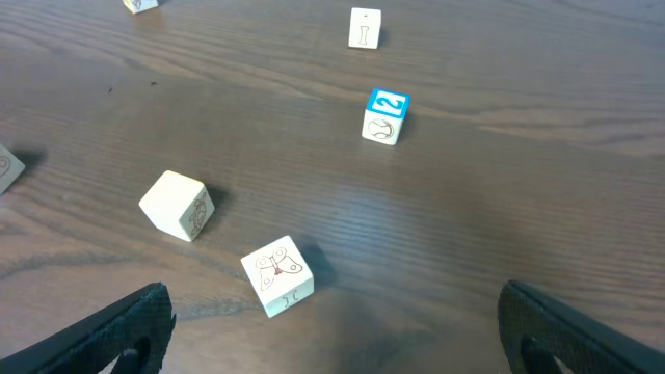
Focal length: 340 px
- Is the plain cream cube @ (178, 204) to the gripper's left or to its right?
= left
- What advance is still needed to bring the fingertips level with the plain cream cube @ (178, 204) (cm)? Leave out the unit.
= 10.6
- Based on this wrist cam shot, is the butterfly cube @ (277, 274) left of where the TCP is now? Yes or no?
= Yes.
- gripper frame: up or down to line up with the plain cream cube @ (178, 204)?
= down
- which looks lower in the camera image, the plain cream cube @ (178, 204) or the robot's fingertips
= The robot's fingertips.
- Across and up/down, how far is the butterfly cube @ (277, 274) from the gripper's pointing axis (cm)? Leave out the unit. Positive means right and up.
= (-2.8, -4.8)
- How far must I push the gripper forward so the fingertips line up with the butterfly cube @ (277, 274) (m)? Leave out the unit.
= 0.073
